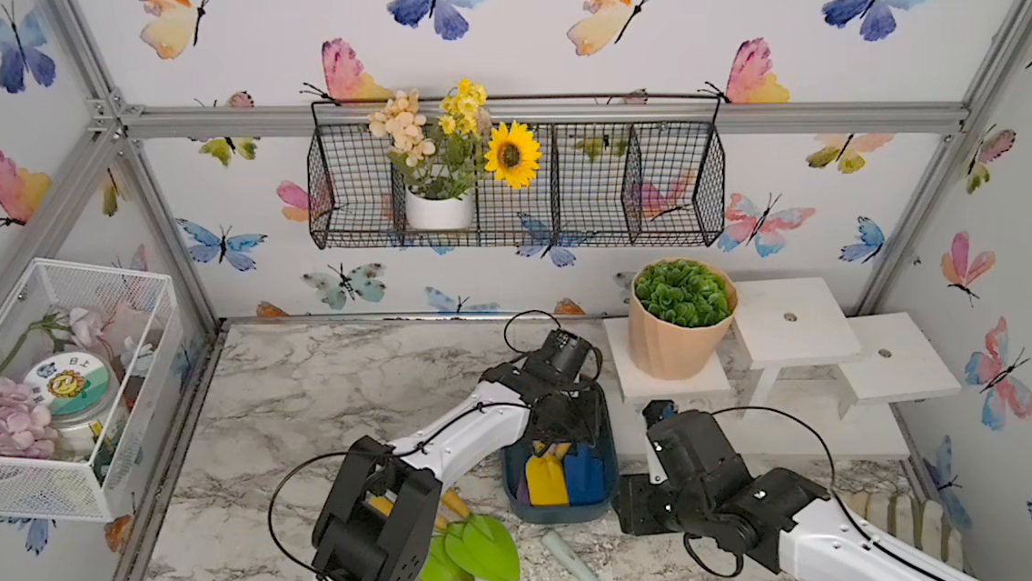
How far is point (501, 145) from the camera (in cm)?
81.6
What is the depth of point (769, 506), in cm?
58.5
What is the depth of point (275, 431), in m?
1.087
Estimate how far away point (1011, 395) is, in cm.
90.5
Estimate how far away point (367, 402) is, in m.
1.121
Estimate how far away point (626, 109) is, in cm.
96.6
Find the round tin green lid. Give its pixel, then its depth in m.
(79, 390), 0.664 m
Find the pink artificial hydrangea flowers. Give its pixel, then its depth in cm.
(4, 416), 60.9 cm
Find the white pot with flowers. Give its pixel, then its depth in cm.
(451, 144), 87.3 cm
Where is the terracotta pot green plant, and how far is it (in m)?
(682, 309), 0.852 m
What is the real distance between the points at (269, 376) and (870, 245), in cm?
103.4
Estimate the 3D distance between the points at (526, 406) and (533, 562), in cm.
30.1
